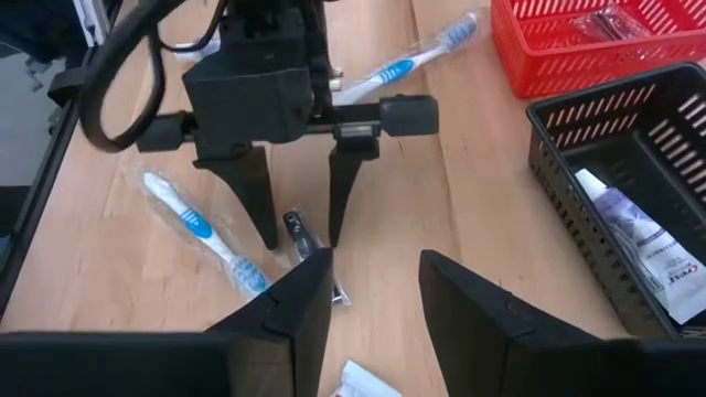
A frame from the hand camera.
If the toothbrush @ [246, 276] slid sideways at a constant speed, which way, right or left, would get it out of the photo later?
right
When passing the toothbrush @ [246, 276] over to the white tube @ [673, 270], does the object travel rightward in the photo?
yes
